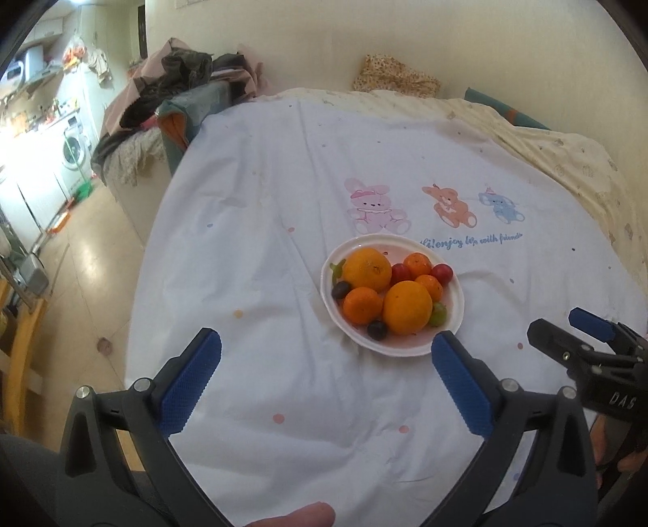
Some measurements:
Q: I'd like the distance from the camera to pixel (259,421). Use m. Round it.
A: 0.19 m
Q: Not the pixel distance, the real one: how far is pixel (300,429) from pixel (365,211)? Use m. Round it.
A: 0.37 m
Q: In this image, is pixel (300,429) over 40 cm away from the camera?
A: No
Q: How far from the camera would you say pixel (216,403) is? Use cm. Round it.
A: 20 cm
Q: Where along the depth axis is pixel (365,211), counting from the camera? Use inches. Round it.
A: 18 in
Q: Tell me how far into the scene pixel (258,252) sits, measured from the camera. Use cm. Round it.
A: 34 cm
